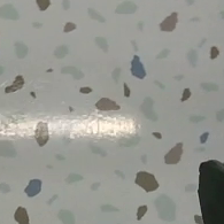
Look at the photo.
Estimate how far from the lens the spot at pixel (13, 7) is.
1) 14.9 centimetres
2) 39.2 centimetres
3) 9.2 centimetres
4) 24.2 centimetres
2
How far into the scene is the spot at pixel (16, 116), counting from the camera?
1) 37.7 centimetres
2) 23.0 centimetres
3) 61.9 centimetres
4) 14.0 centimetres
1
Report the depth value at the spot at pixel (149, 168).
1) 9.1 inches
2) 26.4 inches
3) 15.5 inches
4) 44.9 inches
3
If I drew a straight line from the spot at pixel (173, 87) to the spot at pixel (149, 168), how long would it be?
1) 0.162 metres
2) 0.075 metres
2
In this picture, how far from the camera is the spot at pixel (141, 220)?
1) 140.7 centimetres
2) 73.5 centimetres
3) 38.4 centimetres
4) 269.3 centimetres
3
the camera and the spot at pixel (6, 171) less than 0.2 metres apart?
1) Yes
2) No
2
